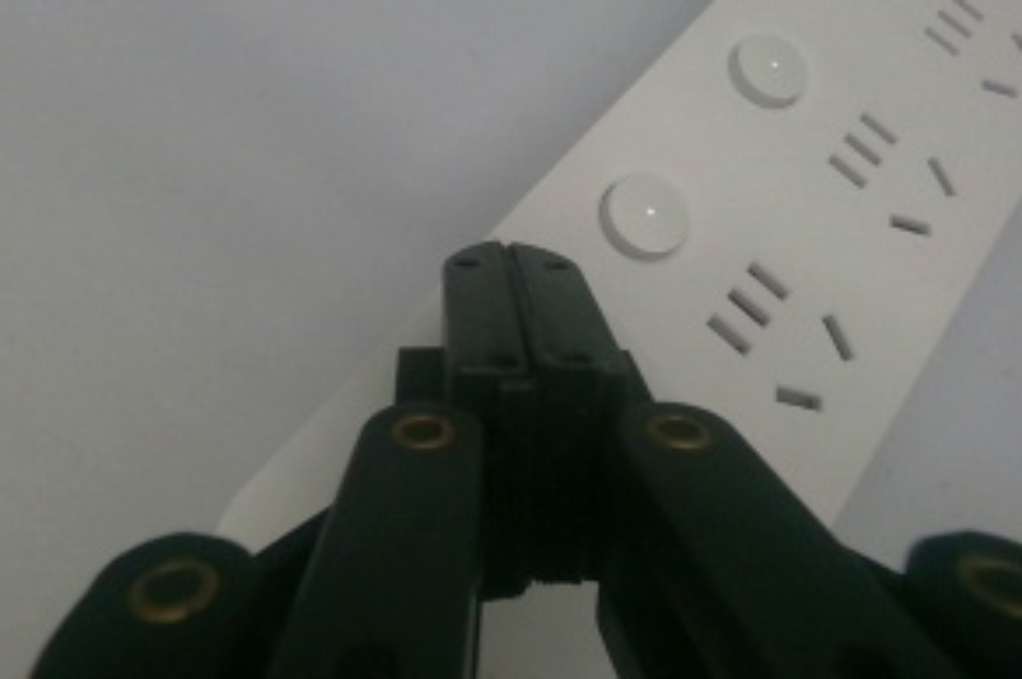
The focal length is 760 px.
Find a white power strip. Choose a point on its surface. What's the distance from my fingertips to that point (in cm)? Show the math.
Where the fingertips would meet: at (479, 303), depth ≈ 11.2 cm
White power strip: at (803, 173), depth ≈ 14.1 cm
Ahead = object depth - fingertip depth = 14.1 - 11.2 = 2.9 cm
Right of the fingertips ≈ 6.3 cm
Down from the fingertips ≈ -2.2 cm
Distance = sqrt(ahead^2 + right^2 + down^2) = sqrt(2.9^2 + 6.3^2 + (-2.2)^2) = 7.3 cm
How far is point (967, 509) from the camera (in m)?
0.15
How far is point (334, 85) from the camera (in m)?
0.16
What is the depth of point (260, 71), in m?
0.16
